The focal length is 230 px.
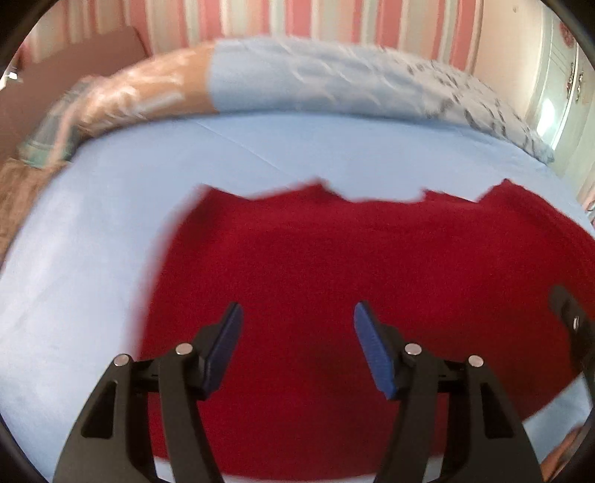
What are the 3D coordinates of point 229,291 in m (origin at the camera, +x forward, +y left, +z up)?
(0.173, 0.054, -0.037)

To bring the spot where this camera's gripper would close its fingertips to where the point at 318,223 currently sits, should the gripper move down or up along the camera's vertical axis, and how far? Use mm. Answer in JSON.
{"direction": "up", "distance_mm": 54}

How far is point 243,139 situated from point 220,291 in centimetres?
29.5

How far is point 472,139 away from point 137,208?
74.1 cm

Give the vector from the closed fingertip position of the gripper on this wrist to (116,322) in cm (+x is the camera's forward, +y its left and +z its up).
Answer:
(3.1, 17.6, -4.2)

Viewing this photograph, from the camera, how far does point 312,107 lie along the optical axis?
433 mm

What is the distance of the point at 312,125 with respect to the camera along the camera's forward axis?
0.402 meters

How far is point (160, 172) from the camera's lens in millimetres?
314

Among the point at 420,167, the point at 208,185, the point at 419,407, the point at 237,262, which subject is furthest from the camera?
the point at 420,167

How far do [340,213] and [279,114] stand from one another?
338mm

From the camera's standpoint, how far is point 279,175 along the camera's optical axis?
296 mm

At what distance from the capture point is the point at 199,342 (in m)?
0.077

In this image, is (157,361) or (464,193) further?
(464,193)

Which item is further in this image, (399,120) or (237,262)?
(399,120)

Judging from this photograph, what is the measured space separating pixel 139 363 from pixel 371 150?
15.47 inches

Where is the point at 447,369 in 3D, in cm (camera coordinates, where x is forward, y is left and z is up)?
(6.2, -5.5, -4.6)

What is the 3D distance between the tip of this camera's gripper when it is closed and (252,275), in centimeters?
6.1

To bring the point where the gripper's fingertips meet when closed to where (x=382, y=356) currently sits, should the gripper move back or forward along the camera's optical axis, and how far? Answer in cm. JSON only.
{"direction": "back", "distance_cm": 5.5}

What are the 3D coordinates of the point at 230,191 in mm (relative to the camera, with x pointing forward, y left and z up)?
(277, 85, 67)

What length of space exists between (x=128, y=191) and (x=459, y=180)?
54.8 centimetres

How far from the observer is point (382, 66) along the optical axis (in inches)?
15.18

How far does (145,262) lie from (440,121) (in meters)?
0.640

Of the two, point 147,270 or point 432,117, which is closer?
point 147,270

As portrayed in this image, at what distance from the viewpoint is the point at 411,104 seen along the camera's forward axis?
404 mm

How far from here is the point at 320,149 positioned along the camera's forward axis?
341 millimetres

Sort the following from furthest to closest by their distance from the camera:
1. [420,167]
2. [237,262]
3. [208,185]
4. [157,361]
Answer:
1. [420,167]
2. [208,185]
3. [237,262]
4. [157,361]

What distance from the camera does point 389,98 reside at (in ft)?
1.323
